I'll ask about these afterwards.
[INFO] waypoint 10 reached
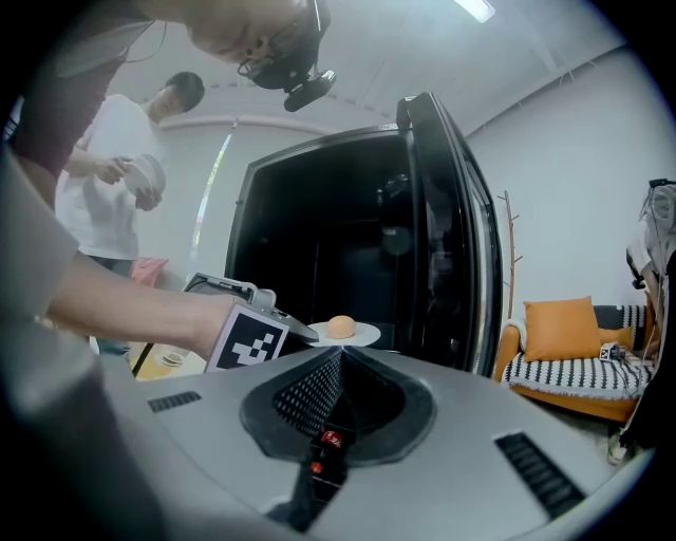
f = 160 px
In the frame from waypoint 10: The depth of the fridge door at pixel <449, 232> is 12.5 centimeters.
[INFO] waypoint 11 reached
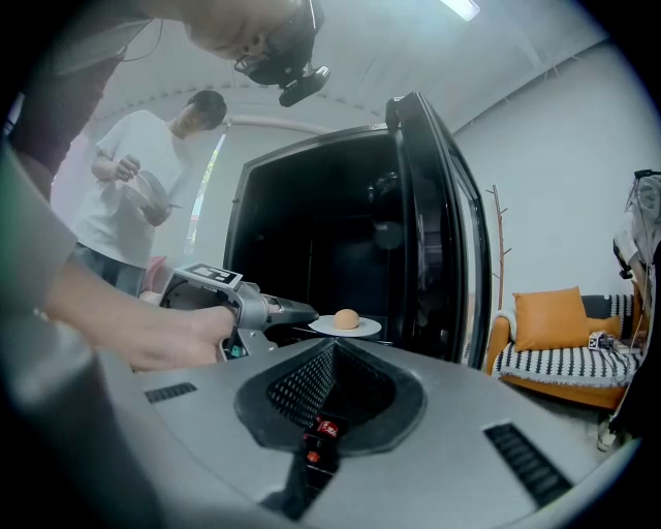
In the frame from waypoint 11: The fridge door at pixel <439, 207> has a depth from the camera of 12.8 centimeters.
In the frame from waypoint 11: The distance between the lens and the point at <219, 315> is 10.7 centimeters.
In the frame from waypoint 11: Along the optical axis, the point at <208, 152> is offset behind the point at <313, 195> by 82.1 centimeters.
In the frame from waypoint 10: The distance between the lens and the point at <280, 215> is 37.3 centimeters.
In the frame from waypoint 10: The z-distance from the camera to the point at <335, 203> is 41.7 centimeters.
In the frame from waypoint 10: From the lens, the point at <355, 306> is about 49.4 centimeters away.
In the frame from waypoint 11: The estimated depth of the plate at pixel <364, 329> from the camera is 28.8 centimeters.
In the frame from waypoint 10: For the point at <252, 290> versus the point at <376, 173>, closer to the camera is the point at <252, 290>.
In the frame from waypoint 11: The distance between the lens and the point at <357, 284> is 49.6 centimeters.
